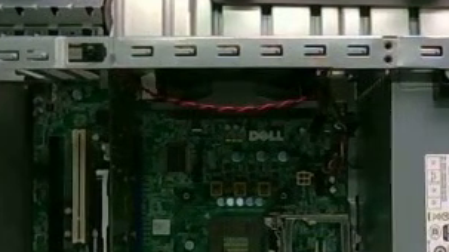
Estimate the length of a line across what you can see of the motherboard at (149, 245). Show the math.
Real span: about 24.3 cm
Edge pixels: (35, 245), (352, 247)
Span in pixels = sqrt((352 - 35)^2 + (247 - 245)^2) = 317 px
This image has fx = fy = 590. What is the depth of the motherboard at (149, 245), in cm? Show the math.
Depth = focal length * real span / span in pixels = 590 * 24.3 / 317 = 45.2 cm
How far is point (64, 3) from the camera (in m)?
0.335
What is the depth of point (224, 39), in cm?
29.7
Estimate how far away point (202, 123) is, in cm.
45.4
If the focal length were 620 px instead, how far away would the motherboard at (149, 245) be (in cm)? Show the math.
Depth = focal length * real span / span in pixels = 620 * 24.3 / 317 = 47.5 cm
